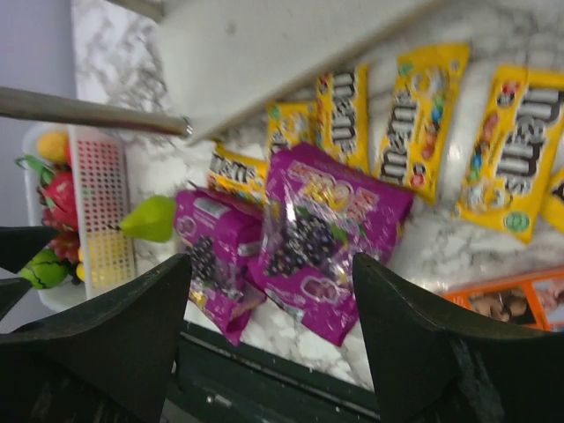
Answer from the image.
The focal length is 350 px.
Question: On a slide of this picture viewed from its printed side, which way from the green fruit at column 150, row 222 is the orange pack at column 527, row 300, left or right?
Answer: Right.

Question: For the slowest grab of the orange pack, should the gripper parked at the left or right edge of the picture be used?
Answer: Left.

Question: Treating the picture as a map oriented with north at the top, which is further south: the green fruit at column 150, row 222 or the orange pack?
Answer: The orange pack.

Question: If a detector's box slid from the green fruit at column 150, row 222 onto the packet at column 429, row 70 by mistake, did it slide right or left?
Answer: Right.

